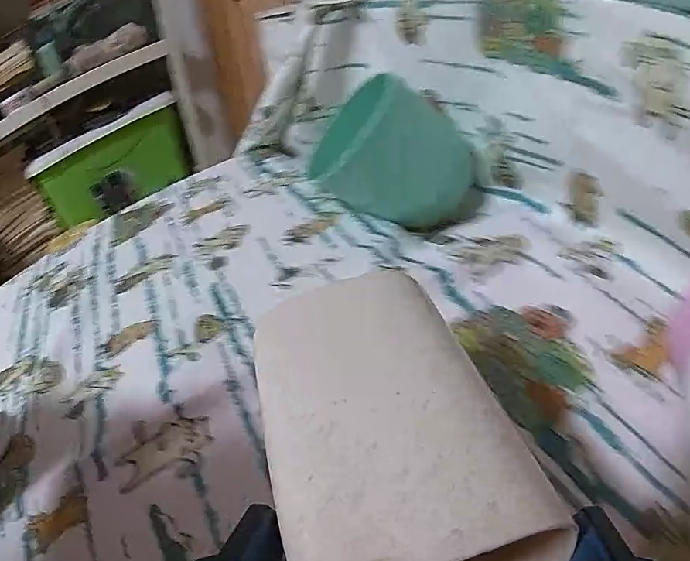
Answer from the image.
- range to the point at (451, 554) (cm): 8.0
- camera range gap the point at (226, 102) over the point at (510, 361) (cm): 112.1
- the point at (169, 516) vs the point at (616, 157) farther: point at (616, 157)
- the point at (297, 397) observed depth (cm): 12.8
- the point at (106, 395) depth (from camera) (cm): 23.8
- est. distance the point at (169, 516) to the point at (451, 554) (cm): 13.7
